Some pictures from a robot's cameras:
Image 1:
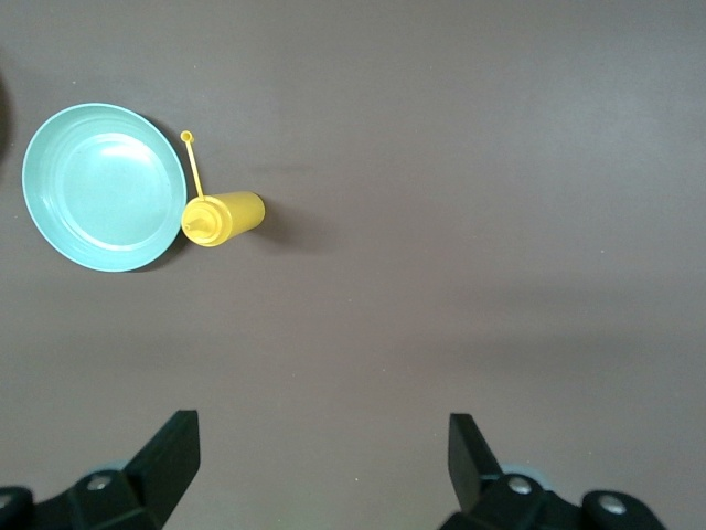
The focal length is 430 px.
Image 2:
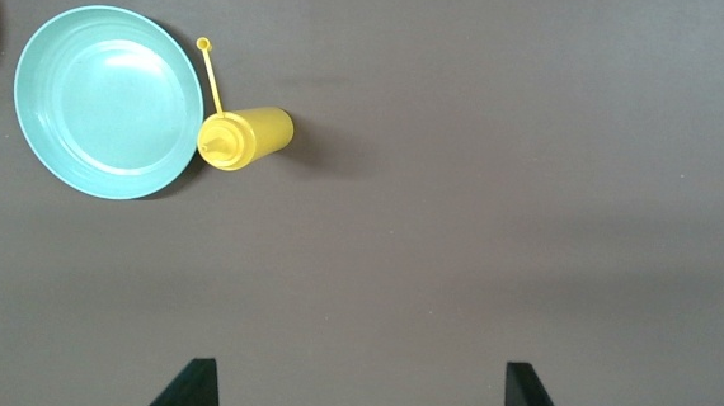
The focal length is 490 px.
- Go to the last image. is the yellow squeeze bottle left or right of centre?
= left
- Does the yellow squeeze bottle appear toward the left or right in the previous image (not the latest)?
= left
